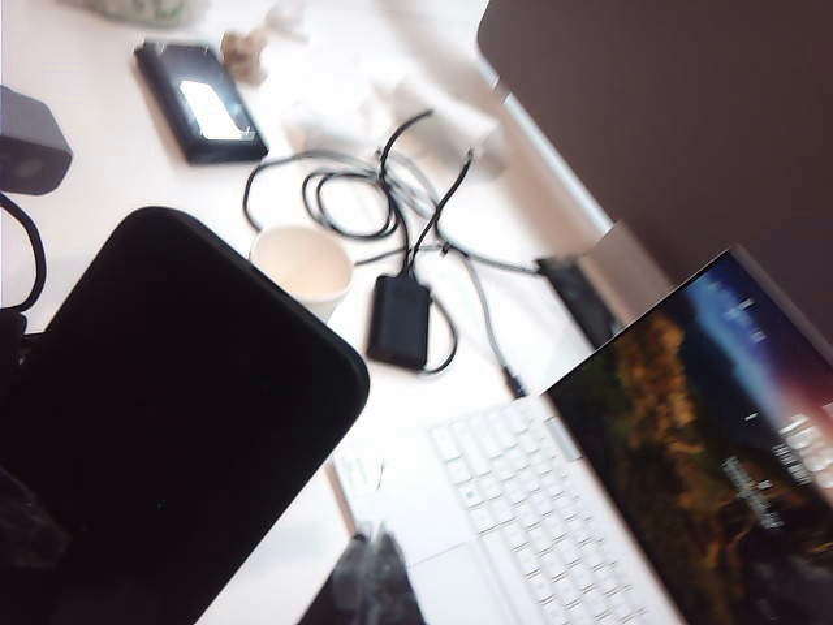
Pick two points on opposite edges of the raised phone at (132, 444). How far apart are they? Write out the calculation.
Actual size ≈ 8.2 cm
Endpoints: (25, 360), (258, 542)
Apparent size = sqrt((258 - 25)^2 + (542 - 360)^2) = 296 px
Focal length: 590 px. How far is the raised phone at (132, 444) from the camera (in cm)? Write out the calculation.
Depth = focal length * actual size / apparent size = 590 * 8.2 / 296 = 16.3 cm
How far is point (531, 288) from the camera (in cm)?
64.0
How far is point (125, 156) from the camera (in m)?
0.552
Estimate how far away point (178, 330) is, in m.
0.156
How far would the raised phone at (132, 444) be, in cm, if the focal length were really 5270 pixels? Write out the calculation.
Depth = focal length * actual size / apparent size = 5270 * 8.2 / 296 = 146.0 cm
